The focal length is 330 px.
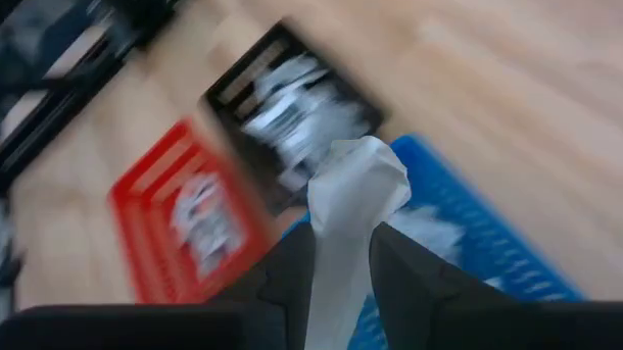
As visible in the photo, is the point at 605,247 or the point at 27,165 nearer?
the point at 605,247

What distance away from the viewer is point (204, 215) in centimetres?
31.4

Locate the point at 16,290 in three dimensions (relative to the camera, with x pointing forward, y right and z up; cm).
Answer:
(43.9, -39.3, -15.4)

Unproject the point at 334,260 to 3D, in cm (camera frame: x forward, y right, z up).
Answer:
(11.0, 0.8, -2.9)

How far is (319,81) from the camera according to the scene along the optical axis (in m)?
0.288

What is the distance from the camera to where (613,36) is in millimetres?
232

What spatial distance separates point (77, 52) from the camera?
0.530 metres

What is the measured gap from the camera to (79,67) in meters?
0.510

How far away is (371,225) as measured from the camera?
10.8 cm

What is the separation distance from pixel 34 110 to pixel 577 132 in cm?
72.8

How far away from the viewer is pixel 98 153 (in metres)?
0.463

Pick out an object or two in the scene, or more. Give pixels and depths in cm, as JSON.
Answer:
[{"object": "white packet", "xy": [356, 192], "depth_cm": 10.5}]

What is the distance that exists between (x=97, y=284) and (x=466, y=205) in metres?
0.395

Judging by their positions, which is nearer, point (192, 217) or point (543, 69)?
point (543, 69)

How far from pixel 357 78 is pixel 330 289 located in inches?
9.45

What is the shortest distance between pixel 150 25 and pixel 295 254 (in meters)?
0.528

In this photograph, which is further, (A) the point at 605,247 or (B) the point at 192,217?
(B) the point at 192,217

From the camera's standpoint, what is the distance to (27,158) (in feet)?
1.773
